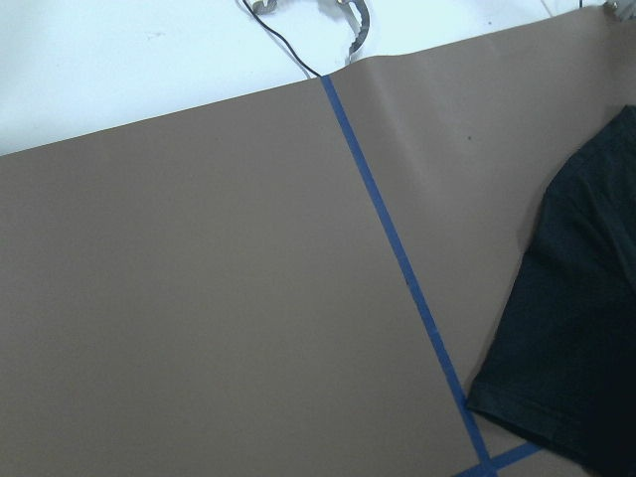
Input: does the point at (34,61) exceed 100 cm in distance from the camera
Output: No
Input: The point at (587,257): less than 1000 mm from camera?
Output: Yes
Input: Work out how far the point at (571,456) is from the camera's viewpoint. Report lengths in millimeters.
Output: ~390 mm
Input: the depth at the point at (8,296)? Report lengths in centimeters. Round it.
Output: ~39 cm
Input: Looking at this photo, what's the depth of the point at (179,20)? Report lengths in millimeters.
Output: ~620 mm
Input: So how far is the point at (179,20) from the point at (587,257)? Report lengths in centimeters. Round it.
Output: ~57 cm
